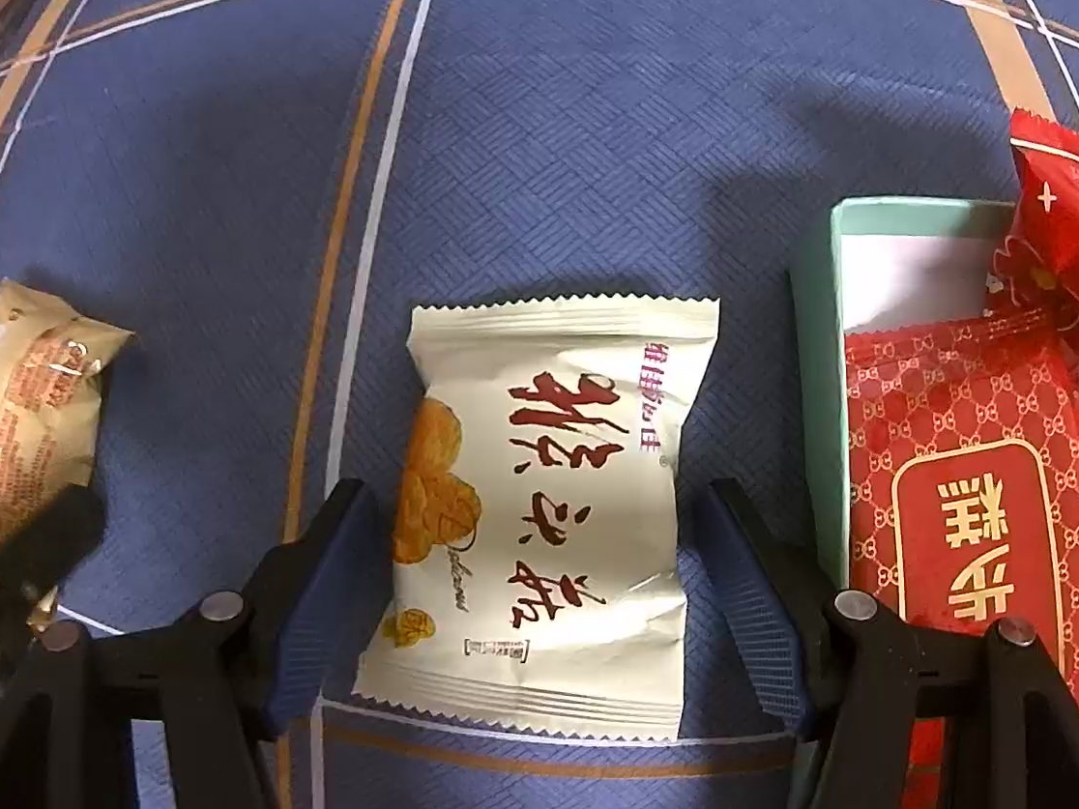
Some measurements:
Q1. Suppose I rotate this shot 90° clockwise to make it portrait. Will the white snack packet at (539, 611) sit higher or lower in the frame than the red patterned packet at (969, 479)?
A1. higher

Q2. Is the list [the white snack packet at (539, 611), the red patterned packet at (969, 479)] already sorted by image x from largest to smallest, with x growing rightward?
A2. no

